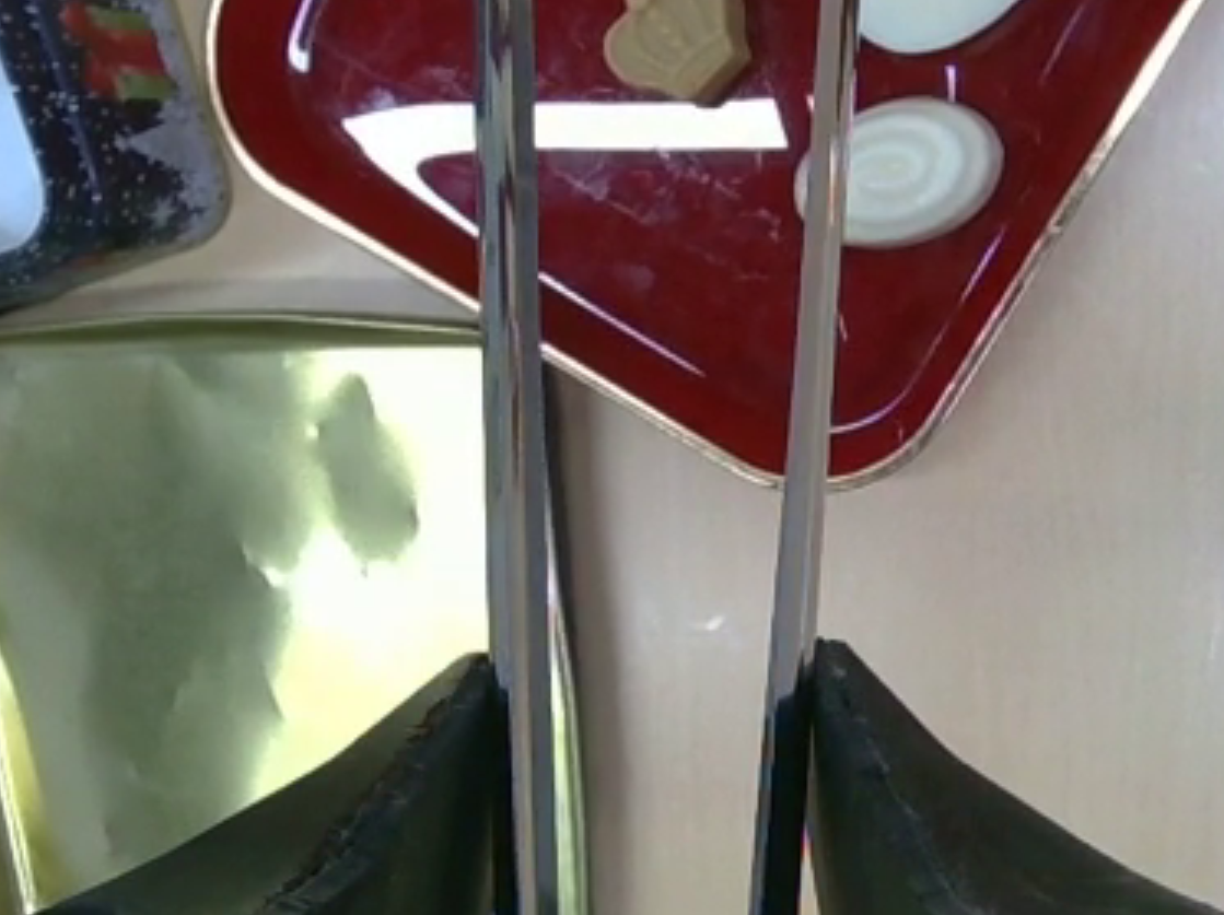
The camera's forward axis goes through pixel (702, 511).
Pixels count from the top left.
Determine the 3D coordinates of the cream swirl disc in the camera frame, defined as x right, y up, z forward, and express them in centimeters.
=> 3.6, 6.1, 23.4
